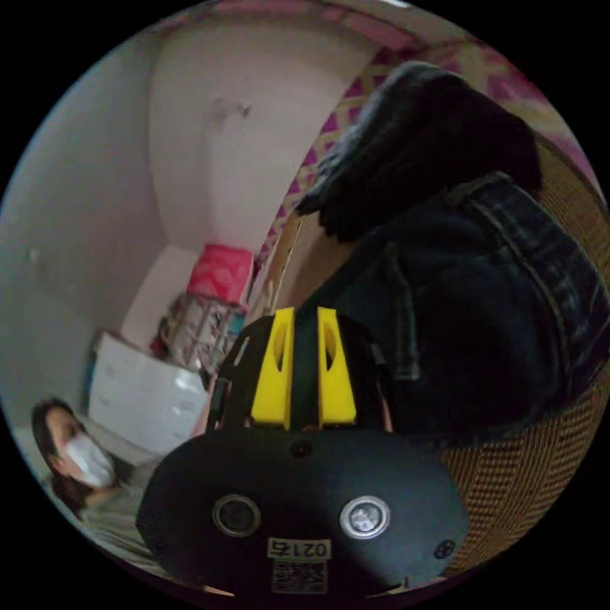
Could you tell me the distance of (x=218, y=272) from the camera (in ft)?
10.840

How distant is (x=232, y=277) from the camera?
3359 mm

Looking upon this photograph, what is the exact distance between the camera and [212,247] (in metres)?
3.365

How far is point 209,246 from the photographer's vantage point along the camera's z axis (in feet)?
11.011

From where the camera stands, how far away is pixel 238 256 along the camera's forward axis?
3447mm

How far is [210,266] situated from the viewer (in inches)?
129.67

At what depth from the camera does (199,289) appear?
123.97 inches
